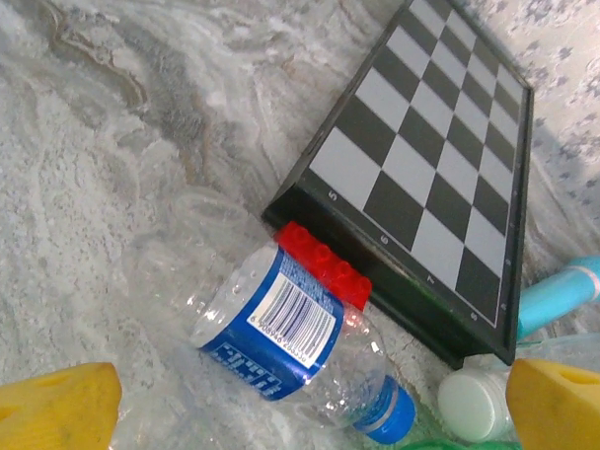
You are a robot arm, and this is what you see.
### How far apart sideways are the gripper tips and the red brick @ (x=321, y=267), and in what direction (centimeters)? Reply in plain English.
Measured sideways from the fingers, the position of the red brick @ (x=321, y=267) is 0.6 cm to the right.

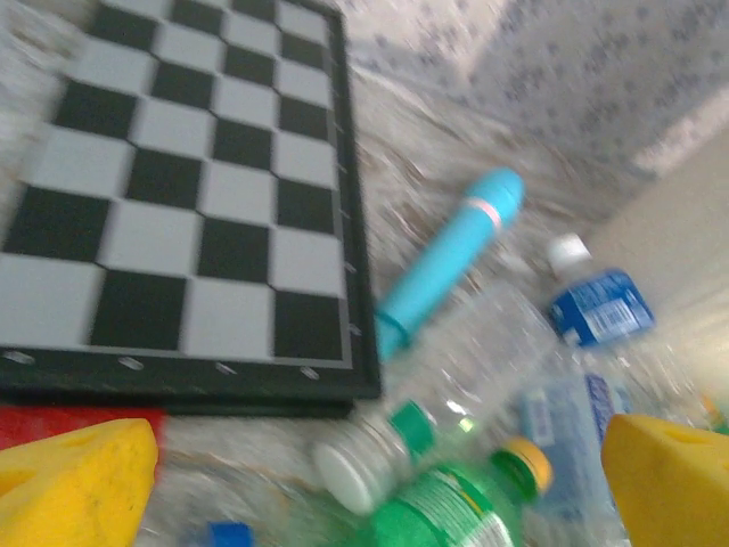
### How far apart sideways are the gripper tips and the green bottle @ (x=461, y=507), and in what direction (centimeters)? Reply in plain English.
Measured sideways from the fingers, the position of the green bottle @ (x=461, y=507) is 3.9 cm to the right.

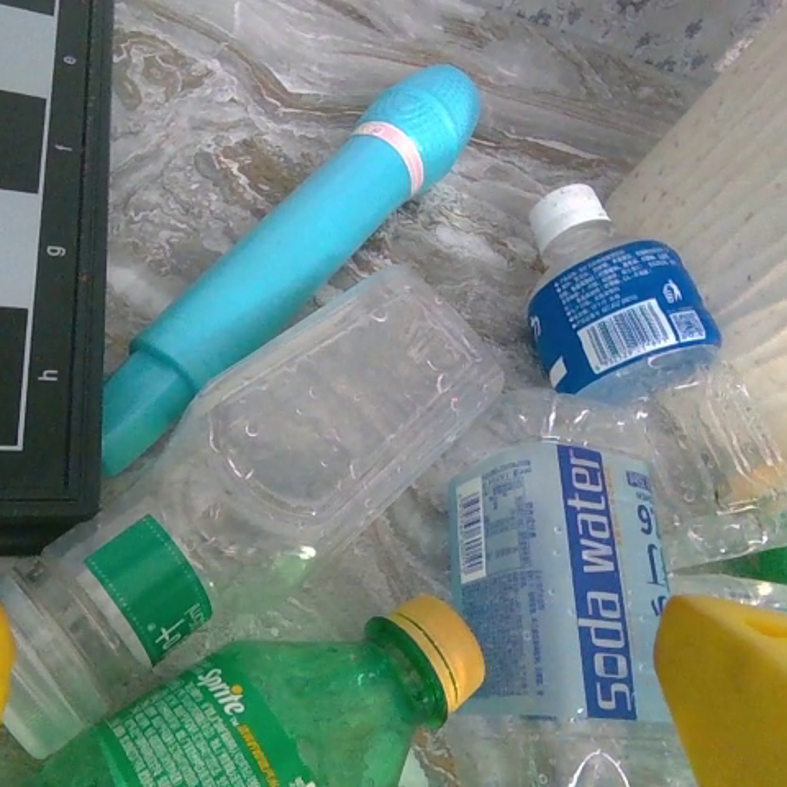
### How far apart sideways are the gripper tips and the green Sprite bottle @ (x=264, y=730), and in what direction (centimeters)? Reply in plain English.
Measured sideways from the fingers, the position of the green Sprite bottle @ (x=264, y=730) is 1.3 cm to the left.

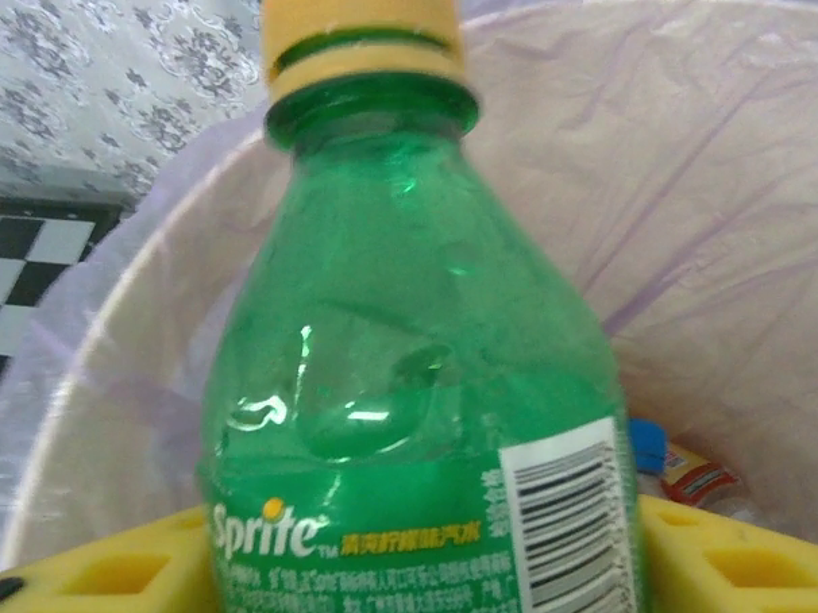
### How far apart sideways are the gripper tips and the yellow cap @ (x=362, y=19), and in what direction (centimeters)? Reply in plain English.
Measured sideways from the fingers, the position of the yellow cap @ (x=362, y=19) is 1.1 cm to the left.

